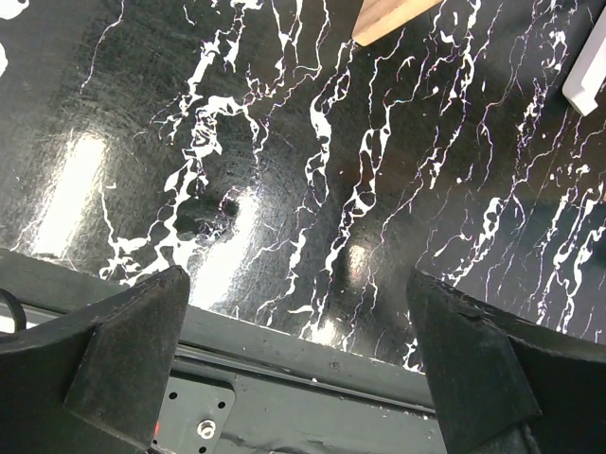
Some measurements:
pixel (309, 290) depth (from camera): 32 cm
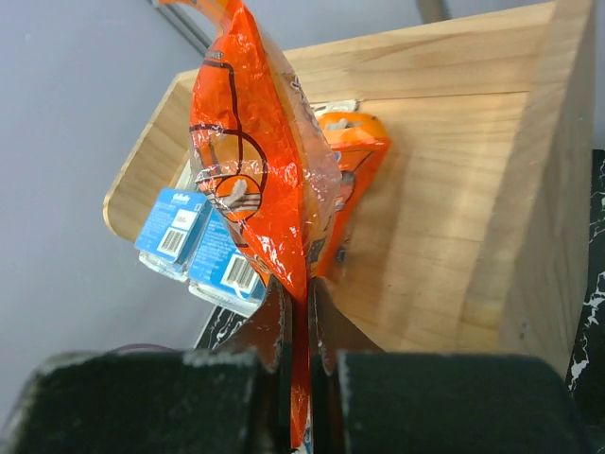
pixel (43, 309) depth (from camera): 71 cm
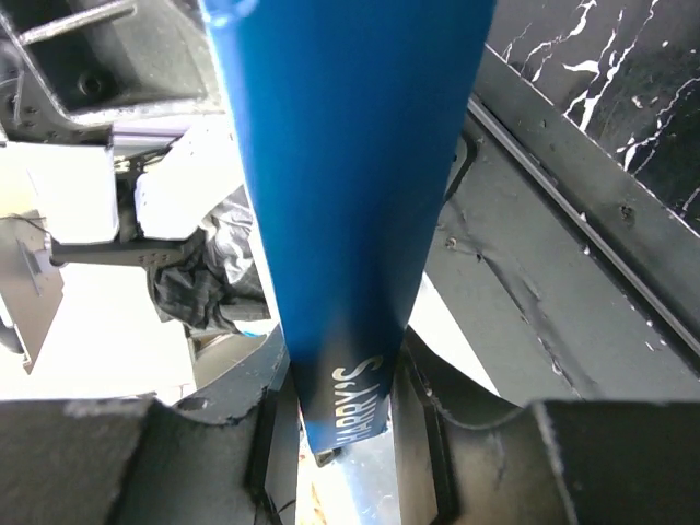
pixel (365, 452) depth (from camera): 50 cm
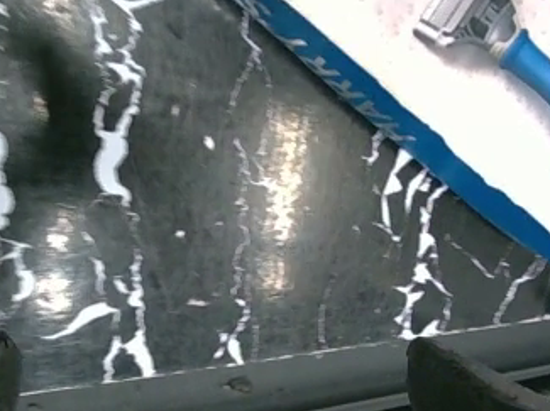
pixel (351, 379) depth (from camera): 27 cm
